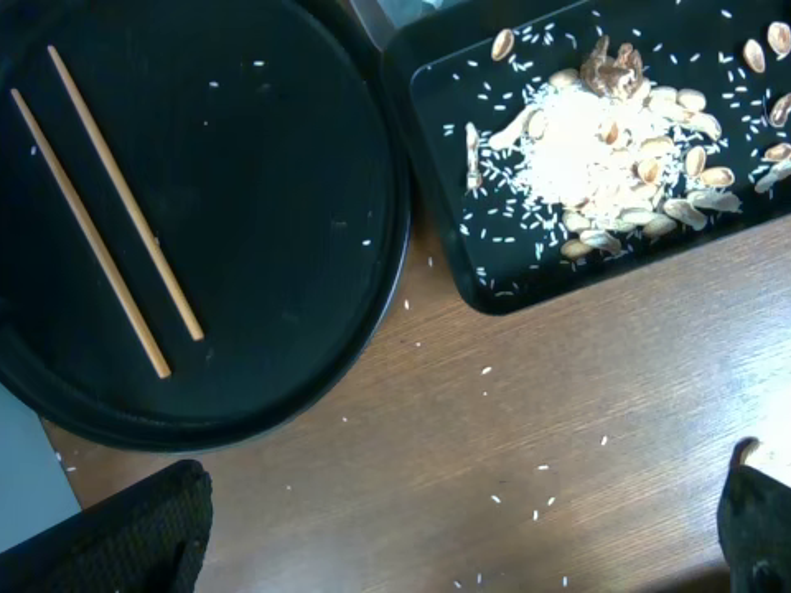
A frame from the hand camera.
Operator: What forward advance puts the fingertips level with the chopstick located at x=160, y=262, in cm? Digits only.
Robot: 29.0
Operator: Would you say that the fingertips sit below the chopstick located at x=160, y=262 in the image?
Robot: yes
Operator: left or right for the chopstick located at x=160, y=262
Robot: left
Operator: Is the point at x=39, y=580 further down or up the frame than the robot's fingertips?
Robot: down
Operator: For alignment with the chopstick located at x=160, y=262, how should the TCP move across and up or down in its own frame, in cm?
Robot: left by 22.2 / down by 6.8
